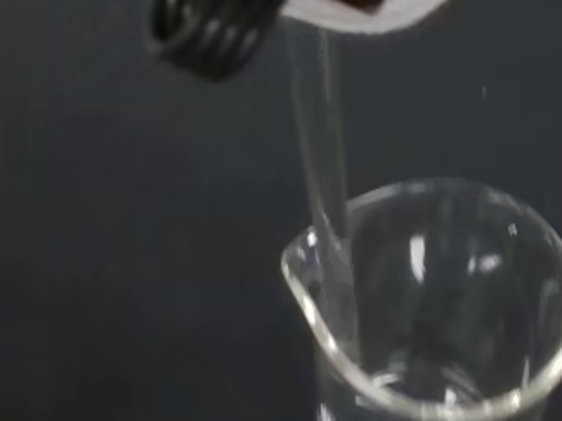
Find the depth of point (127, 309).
37 cm

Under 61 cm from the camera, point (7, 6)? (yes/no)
Yes

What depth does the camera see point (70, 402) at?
35 cm

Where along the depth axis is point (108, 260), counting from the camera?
38 cm

